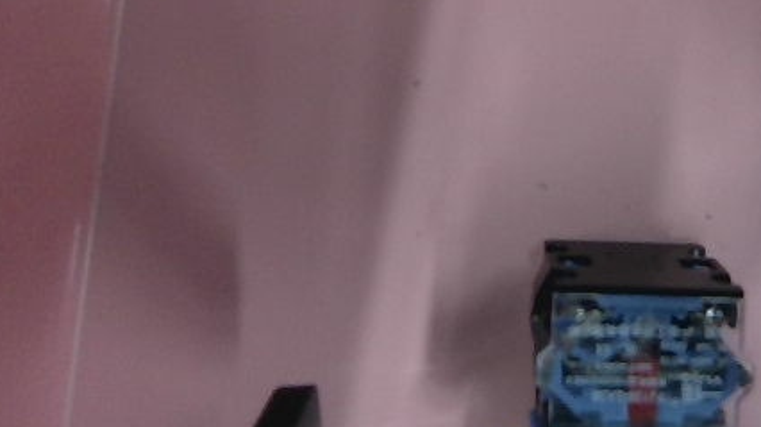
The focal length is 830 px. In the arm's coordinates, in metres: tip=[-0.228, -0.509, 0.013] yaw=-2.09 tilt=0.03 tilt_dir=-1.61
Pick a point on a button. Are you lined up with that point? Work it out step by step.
Button: pixel (643, 386)
Going straight down, the gripper lands at: (567, 399)
Gap right in the image ≈ 0.012 m
Gap up in the image ≈ 0.011 m
Image right, in the arm's axes = (cos(yaw), sin(yaw)) = (cos(-2.09), sin(-2.09)) = (-0.496, -0.868)
Image up, in the arm's axes = (-sin(yaw), cos(yaw)) = (0.868, -0.496)
Move = gap right × image right + gap up × image up = 0.012 × (-0.496, -0.868) + 0.011 × (0.868, -0.496) = (0.004, -0.016) m
Target = tip + move = (-0.228, -0.509) + (0.004, -0.016) = (-0.224, -0.525) m
Length of the move = √(0.004² + (-0.016)²) = 0.016 m
Lined up (within 0.02 m)? 0.016 < 0.02, so yes
